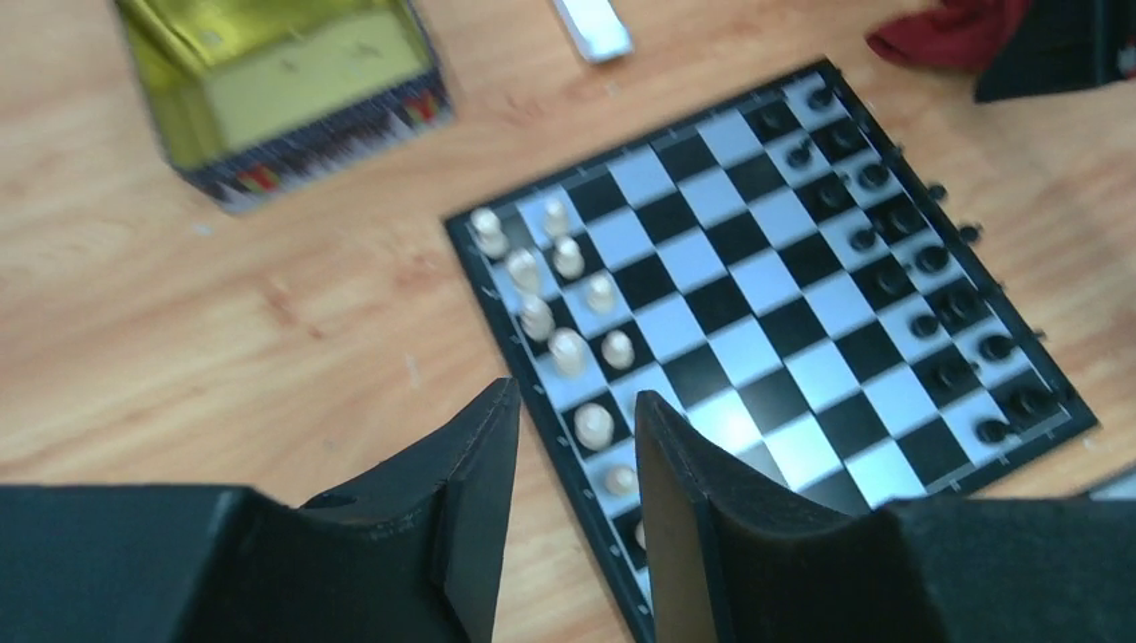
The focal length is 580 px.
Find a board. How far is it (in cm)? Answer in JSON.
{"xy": [841, 351], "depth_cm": 33.1}
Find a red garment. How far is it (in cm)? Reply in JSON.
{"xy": [953, 36], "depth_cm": 37.8}
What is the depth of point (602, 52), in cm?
38.5
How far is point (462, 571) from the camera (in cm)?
8.0
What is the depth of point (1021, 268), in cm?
36.3
